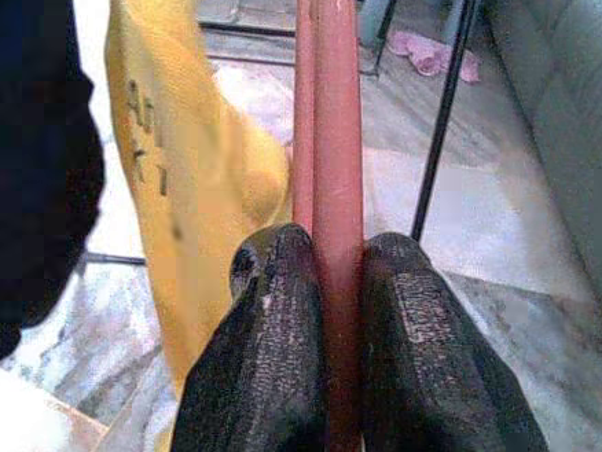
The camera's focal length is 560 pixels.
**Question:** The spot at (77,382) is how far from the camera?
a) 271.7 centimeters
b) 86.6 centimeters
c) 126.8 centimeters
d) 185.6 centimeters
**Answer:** b)

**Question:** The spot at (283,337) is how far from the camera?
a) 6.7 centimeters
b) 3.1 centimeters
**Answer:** a)

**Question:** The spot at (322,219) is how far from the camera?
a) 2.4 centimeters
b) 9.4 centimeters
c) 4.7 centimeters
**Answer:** b)

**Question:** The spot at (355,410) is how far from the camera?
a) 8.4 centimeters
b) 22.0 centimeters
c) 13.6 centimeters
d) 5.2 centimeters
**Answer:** a)

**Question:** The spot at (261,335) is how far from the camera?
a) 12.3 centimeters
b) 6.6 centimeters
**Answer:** b)

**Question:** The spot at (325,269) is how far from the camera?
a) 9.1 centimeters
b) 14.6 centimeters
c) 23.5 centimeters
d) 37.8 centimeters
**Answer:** a)

